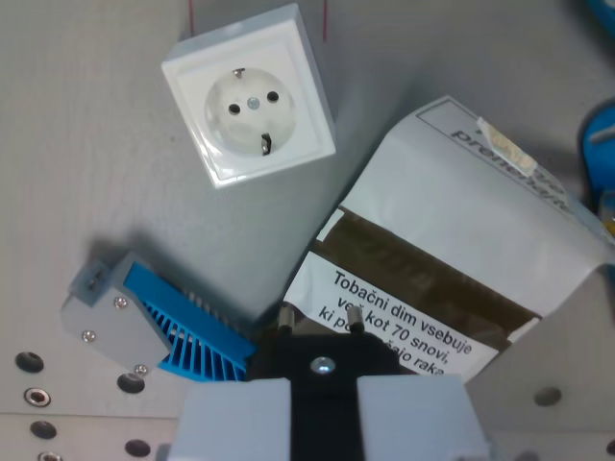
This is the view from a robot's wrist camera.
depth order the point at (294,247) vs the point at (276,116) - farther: The point at (294,247)
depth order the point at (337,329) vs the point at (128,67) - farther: The point at (337,329)
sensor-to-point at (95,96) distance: 11.9in
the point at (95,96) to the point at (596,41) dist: 10.0in
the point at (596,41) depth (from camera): 11.6in
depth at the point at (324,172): 12.7in
